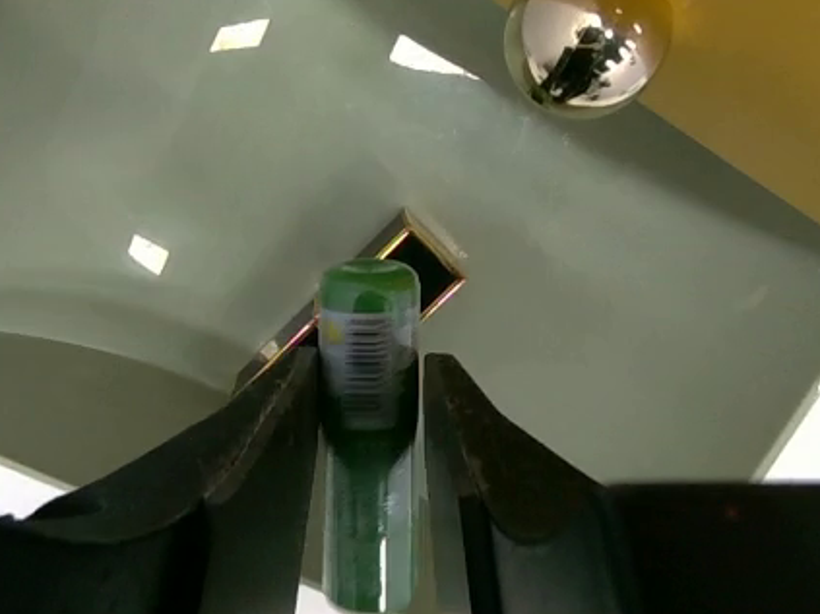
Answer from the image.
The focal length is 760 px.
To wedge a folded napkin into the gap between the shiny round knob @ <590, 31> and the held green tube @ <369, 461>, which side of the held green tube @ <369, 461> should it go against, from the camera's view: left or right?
right
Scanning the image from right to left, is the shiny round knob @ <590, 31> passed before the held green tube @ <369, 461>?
yes
